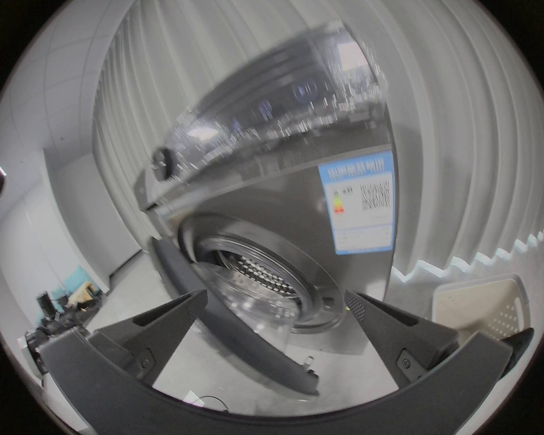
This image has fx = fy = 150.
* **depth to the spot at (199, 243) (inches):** 13
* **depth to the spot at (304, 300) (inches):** 11
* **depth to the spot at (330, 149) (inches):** 5
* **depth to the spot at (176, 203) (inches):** 10
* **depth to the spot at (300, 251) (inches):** 8
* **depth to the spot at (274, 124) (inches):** 5
